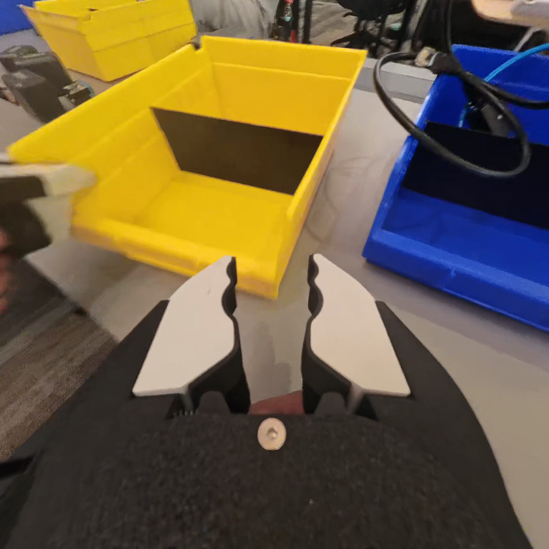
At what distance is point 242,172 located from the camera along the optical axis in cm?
27.7

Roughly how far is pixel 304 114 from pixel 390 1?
2.572 m

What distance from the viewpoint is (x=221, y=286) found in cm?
9.9

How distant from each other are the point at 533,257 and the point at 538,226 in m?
0.047

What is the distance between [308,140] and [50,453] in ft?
0.826

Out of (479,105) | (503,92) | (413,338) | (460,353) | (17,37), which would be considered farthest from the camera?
(17,37)

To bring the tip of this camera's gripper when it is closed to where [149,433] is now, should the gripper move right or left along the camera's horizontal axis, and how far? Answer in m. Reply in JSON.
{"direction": "left", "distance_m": 0.026}

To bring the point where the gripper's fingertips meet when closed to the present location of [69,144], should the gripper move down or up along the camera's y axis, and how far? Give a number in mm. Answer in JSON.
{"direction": "up", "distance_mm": 99}

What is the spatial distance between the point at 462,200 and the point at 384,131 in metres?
0.182

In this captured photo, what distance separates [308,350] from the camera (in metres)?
0.072

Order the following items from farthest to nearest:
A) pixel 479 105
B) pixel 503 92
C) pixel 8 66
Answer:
1. pixel 8 66
2. pixel 479 105
3. pixel 503 92

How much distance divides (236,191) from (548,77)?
1.222ft

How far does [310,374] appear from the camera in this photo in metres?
0.074

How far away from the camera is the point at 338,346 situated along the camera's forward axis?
2.89 inches

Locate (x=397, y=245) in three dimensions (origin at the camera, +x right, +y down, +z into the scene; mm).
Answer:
(95, -23, 178)

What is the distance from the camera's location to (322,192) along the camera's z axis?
29.1 centimetres

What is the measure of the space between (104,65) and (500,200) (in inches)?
29.50

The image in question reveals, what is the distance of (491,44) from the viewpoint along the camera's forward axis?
3.721 feet

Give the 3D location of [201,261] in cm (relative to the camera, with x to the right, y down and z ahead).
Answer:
(-5.5, -1.0, 17.4)

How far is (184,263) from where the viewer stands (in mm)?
184

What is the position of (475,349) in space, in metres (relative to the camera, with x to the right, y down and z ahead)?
(0.161, 0.060, 0.185)

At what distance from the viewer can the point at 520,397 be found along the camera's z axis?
0.166 metres

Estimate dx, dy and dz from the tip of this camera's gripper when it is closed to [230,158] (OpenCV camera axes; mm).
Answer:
(-51, -124, 124)

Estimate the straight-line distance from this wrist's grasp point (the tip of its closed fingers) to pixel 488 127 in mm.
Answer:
314

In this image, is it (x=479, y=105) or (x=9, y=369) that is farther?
(x=9, y=369)
